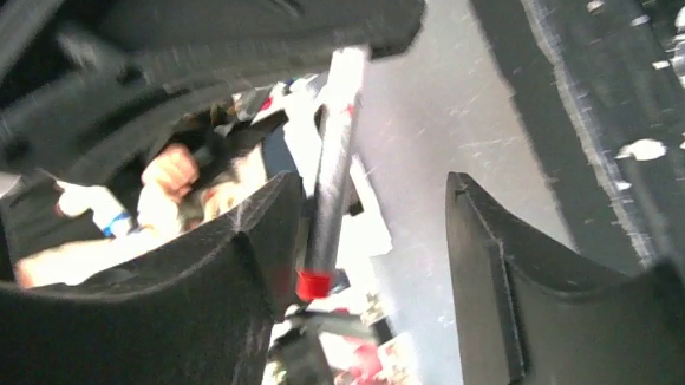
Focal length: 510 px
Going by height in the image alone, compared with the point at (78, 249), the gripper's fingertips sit higher.
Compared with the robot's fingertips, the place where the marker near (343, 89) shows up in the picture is higher.
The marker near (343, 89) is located 3 cm from the end effector's fingertips.
